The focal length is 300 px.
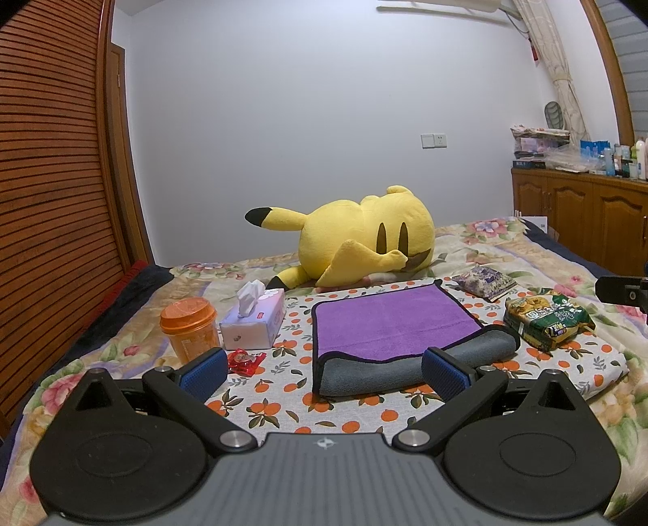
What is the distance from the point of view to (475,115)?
1635mm

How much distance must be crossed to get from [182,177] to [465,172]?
1.87 meters

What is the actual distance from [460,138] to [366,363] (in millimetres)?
1860

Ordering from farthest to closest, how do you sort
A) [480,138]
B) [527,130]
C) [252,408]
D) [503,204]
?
1. [503,204]
2. [480,138]
3. [527,130]
4. [252,408]

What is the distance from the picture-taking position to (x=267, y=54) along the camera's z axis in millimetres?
1494

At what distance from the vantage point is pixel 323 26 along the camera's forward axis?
56.57 inches

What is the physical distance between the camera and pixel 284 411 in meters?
0.36

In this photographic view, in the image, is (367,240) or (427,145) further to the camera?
(427,145)

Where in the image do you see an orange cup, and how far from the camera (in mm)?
(188,328), 358 mm

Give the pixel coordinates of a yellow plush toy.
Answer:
(364,238)

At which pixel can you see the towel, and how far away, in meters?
(389, 324), 0.543 meters

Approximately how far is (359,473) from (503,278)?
0.68 meters

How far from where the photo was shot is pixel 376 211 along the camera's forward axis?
81.6 cm

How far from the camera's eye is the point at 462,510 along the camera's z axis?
3.7 cm

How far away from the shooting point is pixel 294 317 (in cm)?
63.0

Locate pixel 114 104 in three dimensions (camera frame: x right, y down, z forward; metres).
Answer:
(-1.412, -1.166, 1.357)

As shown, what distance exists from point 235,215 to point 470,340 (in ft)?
5.62

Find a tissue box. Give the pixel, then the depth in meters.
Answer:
(255, 324), 0.507 meters

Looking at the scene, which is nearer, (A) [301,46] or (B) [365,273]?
(B) [365,273]

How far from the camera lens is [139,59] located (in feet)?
4.61

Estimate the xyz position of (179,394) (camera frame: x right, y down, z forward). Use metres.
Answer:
(-0.044, 0.034, 0.077)

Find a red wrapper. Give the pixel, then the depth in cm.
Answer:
(243, 360), 46.9 cm

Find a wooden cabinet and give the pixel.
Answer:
[583, 210]
